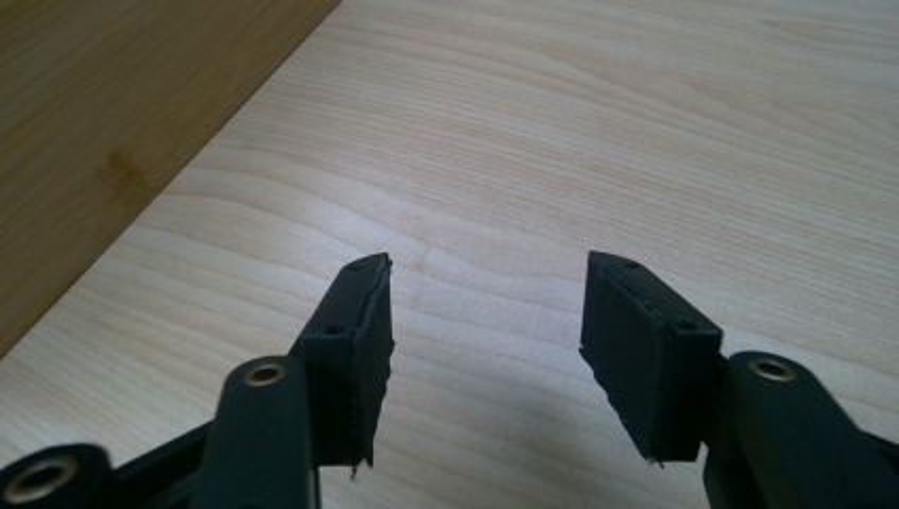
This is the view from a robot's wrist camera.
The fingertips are 3.0 cm off the table.
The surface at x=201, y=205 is 0.0 cm above the table.
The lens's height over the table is 12.8 cm.
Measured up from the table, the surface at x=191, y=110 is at 1.5 cm.
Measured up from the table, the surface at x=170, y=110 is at 2.1 cm.
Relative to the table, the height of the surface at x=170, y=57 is 3.5 cm.
